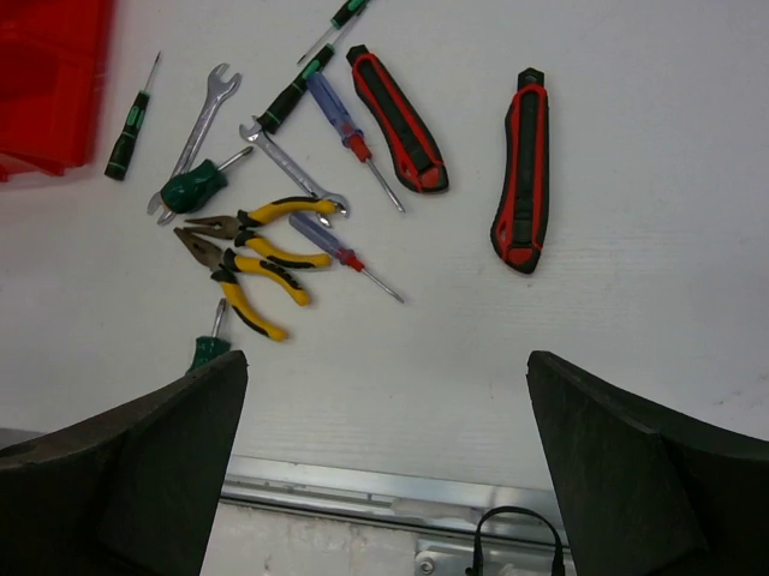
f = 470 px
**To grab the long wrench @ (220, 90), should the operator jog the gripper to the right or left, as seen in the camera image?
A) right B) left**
B)

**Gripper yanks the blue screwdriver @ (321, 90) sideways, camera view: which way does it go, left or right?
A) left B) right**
B)

